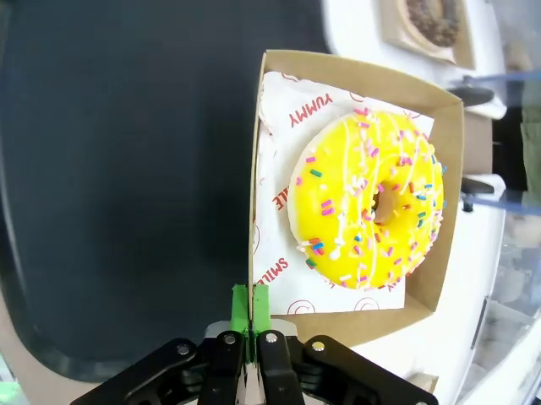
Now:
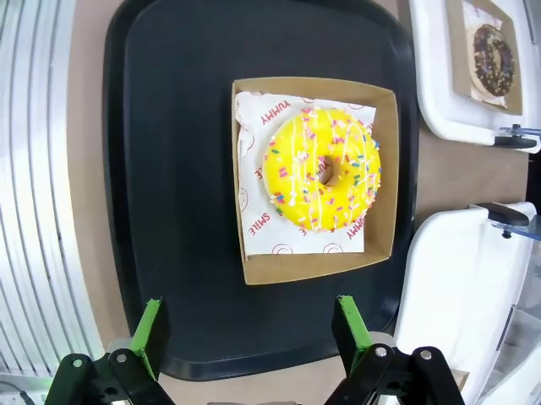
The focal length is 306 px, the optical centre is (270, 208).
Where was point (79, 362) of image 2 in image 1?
on the gripper
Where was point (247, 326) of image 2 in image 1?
[132, 322]
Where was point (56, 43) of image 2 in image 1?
out of view
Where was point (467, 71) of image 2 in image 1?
[398, 15]
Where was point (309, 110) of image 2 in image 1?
moved
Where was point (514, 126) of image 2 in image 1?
[465, 77]
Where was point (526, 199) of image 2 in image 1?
[492, 171]
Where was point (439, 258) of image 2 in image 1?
hidden
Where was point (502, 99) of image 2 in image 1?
[449, 52]
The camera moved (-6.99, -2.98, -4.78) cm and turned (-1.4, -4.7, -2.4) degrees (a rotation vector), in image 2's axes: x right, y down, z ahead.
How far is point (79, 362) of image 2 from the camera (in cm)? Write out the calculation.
Same point in image 1: it moves with the camera, so can't triangulate
Estimated depth ≈ 7.6 cm
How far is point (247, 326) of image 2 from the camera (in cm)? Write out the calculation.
Same point in image 1: (132, 322)
Lens distortion: too large to triangulate
Estimated depth ≈ 26.2 cm
